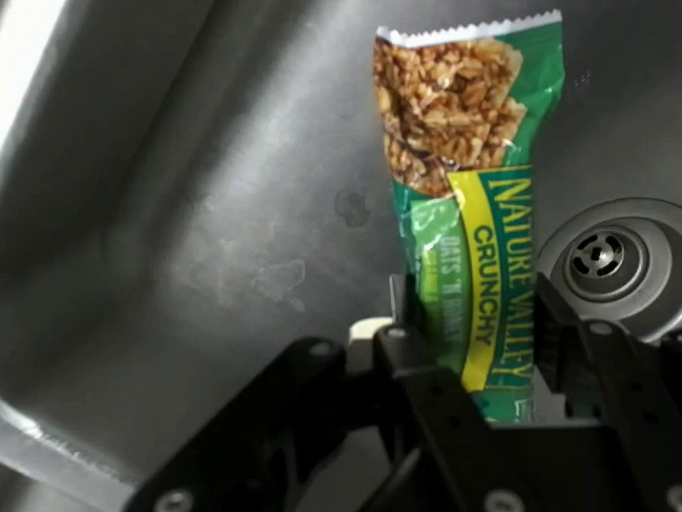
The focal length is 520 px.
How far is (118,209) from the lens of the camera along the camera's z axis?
12.05 inches

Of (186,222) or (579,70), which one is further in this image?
(186,222)

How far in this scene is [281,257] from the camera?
0.322 meters

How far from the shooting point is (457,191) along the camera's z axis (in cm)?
13.4

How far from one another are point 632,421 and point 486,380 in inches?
2.65

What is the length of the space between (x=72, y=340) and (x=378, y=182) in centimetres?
18.5

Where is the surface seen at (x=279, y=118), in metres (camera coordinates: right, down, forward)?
(-0.034, -0.077, 0.291)

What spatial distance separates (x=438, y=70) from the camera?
4.92 inches

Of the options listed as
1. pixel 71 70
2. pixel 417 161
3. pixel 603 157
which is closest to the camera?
pixel 417 161

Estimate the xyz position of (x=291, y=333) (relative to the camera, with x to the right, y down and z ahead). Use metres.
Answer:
(-0.032, 0.050, 0.340)

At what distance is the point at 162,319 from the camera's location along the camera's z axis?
0.334 metres

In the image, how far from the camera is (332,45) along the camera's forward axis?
0.275m

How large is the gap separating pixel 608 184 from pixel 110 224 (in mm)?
288

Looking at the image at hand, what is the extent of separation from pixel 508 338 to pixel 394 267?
0.571 ft

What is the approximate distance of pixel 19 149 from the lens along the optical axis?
18.7 cm

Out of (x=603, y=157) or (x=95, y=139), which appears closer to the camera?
(x=95, y=139)

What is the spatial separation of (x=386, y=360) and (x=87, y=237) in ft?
0.776

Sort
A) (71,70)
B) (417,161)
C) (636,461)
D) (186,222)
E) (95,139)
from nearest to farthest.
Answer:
(636,461), (417,161), (71,70), (95,139), (186,222)

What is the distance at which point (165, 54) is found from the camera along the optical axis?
0.243m

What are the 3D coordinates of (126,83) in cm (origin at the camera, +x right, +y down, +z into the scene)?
(-9.1, -7.3, 22.6)

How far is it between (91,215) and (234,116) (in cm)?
9.2

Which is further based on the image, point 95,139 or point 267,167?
point 267,167

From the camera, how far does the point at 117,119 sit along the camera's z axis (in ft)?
0.789
